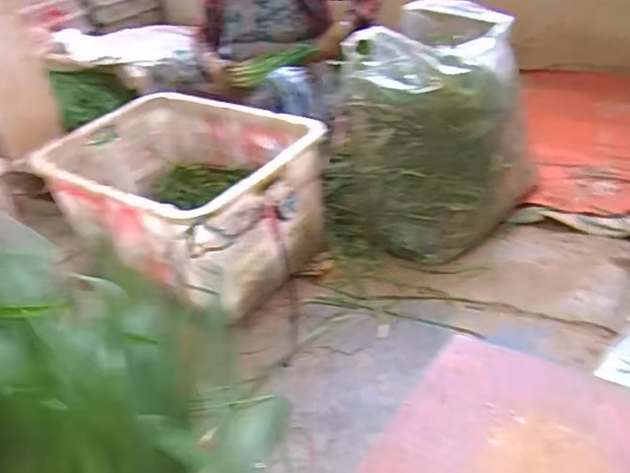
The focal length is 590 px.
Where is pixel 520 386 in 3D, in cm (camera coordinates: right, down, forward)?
(27.6, 20.3, 79.4)

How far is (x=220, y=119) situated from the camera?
5.855 feet

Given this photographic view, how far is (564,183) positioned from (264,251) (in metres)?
0.982

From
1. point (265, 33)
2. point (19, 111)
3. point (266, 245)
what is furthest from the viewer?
point (19, 111)

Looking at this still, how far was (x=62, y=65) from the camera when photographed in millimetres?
2352

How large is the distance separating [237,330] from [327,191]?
2.085ft

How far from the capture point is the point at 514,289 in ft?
4.511

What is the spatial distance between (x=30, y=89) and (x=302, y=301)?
53.01 inches

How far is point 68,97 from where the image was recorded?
2.309 meters

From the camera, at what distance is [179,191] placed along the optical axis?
5.577 ft

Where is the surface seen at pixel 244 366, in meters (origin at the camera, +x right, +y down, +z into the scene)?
(-0.166, 0.309, 1.398)

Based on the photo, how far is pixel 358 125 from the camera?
1.555 metres

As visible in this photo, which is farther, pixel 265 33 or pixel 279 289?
pixel 265 33

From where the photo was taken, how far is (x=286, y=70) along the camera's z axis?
167.6 cm

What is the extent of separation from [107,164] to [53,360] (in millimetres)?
1566

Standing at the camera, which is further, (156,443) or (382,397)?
(382,397)

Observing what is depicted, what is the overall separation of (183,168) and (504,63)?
3.217ft

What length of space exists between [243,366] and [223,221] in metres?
0.374

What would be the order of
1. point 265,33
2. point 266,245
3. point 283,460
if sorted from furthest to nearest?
point 265,33, point 266,245, point 283,460

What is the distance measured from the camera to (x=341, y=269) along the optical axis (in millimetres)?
1560

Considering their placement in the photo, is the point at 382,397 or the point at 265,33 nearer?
the point at 382,397

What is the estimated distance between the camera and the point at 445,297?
1.419m

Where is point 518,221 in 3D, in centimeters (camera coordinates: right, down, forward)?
(56.8, -4.3, 164.6)
